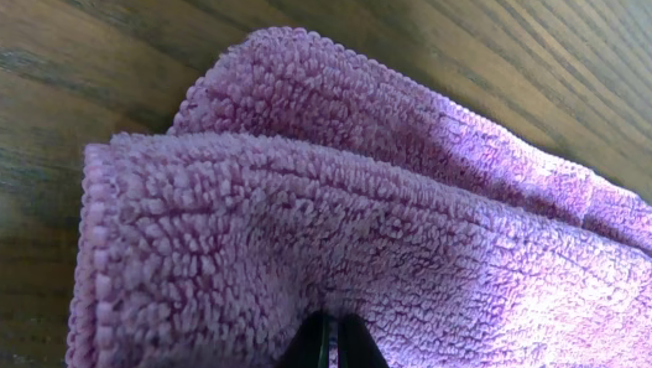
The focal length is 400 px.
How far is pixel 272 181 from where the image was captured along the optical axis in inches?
2.98

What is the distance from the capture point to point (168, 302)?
68 mm

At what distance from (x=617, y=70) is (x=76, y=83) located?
0.20 meters

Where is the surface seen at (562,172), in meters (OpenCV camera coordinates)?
(0.085, -0.004, 0.142)

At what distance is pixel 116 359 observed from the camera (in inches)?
2.50

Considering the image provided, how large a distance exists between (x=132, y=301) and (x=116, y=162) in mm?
22

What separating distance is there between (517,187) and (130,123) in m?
0.12

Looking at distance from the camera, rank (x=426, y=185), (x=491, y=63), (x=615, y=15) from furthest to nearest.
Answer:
(x=615, y=15), (x=491, y=63), (x=426, y=185)

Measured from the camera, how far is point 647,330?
0.17 m

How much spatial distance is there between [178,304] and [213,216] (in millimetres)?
16

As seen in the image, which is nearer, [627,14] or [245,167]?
[245,167]

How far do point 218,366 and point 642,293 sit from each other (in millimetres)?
168

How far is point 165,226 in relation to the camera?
66mm

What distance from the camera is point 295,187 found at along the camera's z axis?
0.08m

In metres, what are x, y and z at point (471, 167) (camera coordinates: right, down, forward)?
(0.044, -0.005, 0.120)

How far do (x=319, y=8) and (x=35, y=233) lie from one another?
7.4 cm

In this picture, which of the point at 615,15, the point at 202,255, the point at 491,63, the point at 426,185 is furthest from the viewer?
the point at 615,15

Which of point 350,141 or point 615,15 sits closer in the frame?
point 350,141

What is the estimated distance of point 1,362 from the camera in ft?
0.23

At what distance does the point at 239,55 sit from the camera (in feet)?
0.27

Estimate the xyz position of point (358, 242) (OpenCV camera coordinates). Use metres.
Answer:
(0.007, 0.013, 0.089)

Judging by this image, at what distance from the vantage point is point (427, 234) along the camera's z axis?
97mm

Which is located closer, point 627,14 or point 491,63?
point 491,63
